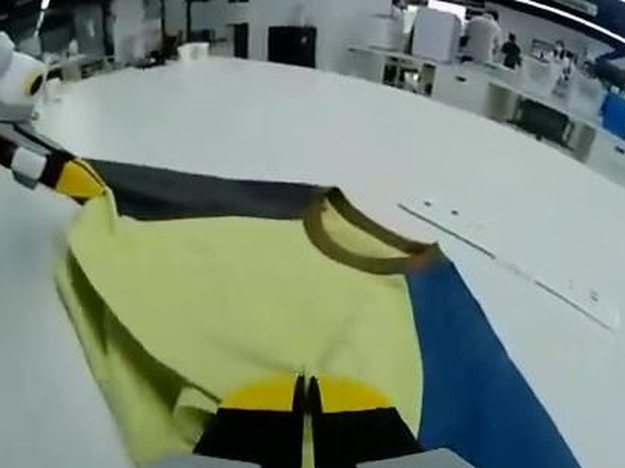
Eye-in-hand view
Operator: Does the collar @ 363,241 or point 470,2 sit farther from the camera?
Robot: point 470,2
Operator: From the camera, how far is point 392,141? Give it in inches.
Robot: about 20.3 in
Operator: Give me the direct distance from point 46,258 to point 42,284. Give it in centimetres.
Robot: about 4.1 cm
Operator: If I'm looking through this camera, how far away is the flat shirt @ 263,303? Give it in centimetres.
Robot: about 23.4 cm
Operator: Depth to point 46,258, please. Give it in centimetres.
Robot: about 25.1 cm
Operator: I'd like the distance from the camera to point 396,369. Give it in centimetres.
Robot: about 18.9 cm
